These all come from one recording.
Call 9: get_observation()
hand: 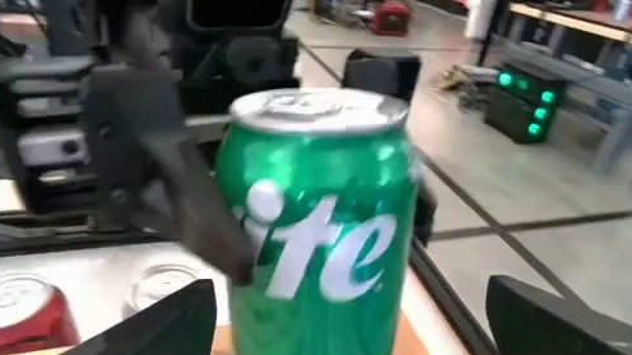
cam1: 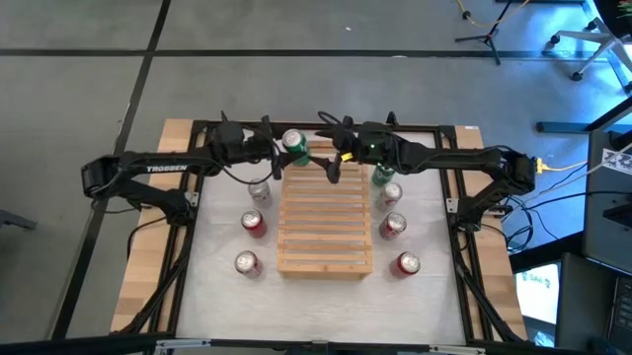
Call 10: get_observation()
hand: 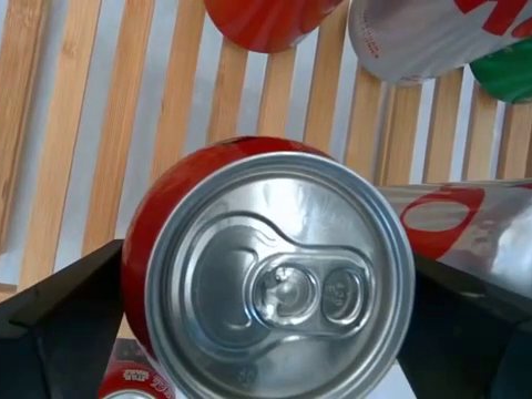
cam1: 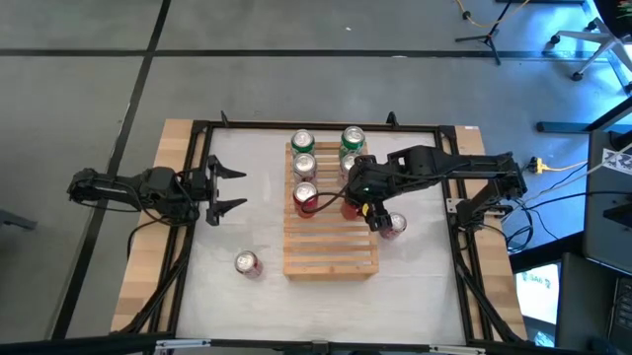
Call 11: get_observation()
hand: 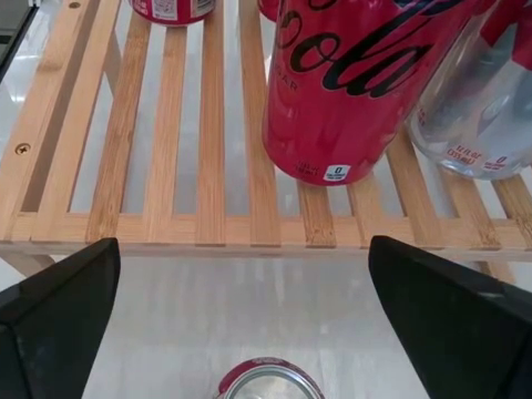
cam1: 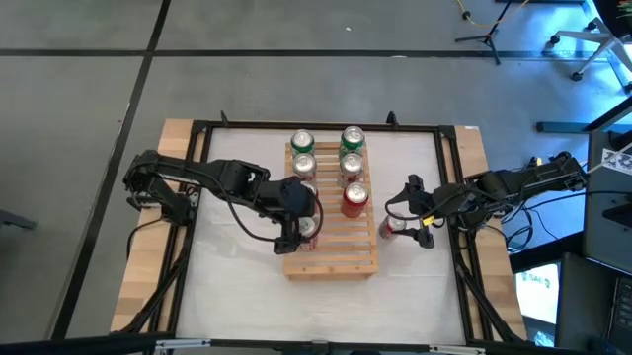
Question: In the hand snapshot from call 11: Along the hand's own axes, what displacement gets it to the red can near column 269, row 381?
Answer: right 1.9cm, down 9.9cm, forward 4.5cm

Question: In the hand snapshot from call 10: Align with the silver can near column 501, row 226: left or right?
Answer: right

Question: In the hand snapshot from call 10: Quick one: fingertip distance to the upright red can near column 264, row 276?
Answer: 3.6cm

